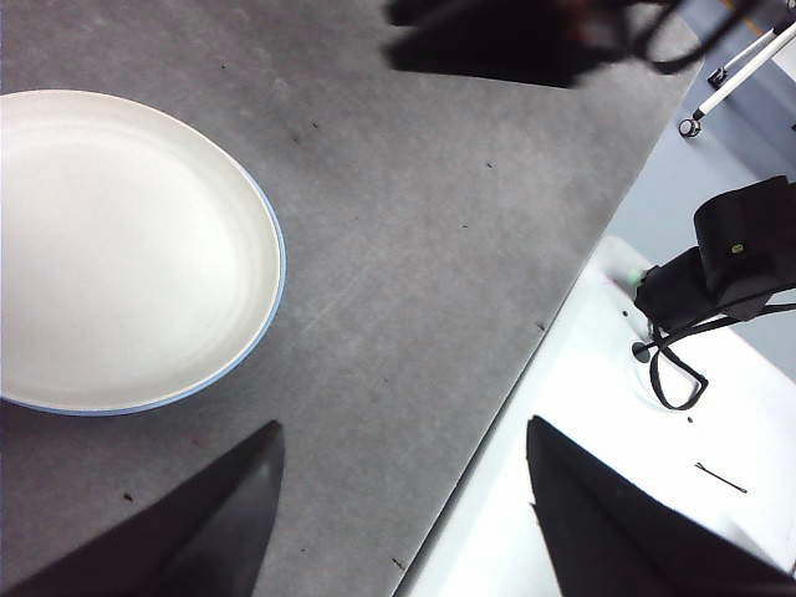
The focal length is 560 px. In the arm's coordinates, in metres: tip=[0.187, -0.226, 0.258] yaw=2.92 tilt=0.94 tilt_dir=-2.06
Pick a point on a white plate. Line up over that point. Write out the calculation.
White plate: pixel (144, 249)
Spot straight below the gripper: (261, 556)
Offset right in the image ~ -0.096 m
Offset up in the image ~ 0.166 m
Image right, in the arm's axes = (cos(yaw), sin(yaw)) = (cos(2.92), sin(2.92)) = (-0.976, 0.220)
Image up, in the arm's axes = (-sin(yaw), cos(yaw)) = (-0.220, -0.976)
Move = offset right * image right + offset up * image up = -0.096 * (-0.976, 0.220) + 0.166 * (-0.220, -0.976) = (0.057, -0.183) m
New position = tip + move = (0.187, -0.226) + (0.057, -0.183) = (0.244, -0.409) m
Length of the move = sqrt(0.057**2 + (-0.183)**2) = 0.192 m
Already lined up (within 0.02 m)? 0.192 >= 0.02, so no
